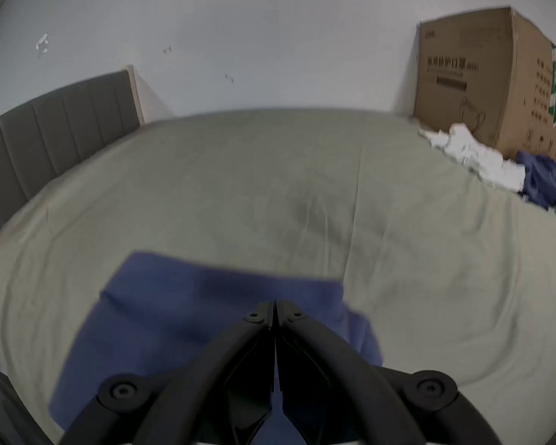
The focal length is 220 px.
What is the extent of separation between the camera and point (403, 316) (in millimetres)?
163

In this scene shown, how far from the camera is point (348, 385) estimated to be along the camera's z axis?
0.047 metres

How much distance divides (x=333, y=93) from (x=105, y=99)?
112.9cm

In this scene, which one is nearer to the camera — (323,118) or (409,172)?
(409,172)

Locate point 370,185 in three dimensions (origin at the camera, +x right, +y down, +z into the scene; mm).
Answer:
(153, -61, 334)

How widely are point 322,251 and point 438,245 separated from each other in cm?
15.2

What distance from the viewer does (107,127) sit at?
77.7 centimetres

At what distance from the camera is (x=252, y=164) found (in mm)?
415

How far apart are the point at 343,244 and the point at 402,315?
0.336 feet

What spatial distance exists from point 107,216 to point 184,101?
0.959m

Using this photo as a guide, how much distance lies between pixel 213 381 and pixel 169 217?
0.941ft

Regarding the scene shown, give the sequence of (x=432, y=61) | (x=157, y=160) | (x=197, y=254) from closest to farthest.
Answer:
(x=197, y=254)
(x=157, y=160)
(x=432, y=61)

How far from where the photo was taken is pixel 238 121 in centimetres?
72.5

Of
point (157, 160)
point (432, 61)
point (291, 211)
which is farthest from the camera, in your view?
point (432, 61)

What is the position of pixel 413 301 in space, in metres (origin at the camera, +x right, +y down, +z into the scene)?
(0.129, 0.077, 0.172)

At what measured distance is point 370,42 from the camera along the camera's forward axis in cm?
68.8

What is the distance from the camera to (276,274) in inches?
8.40

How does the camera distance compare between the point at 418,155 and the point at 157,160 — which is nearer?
the point at 418,155

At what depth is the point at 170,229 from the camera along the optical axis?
273 mm

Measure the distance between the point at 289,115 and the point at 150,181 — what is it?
577mm

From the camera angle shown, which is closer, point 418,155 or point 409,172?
point 409,172

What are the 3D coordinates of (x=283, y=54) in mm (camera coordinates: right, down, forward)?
(23, -766, 789)

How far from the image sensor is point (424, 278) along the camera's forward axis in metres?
0.190
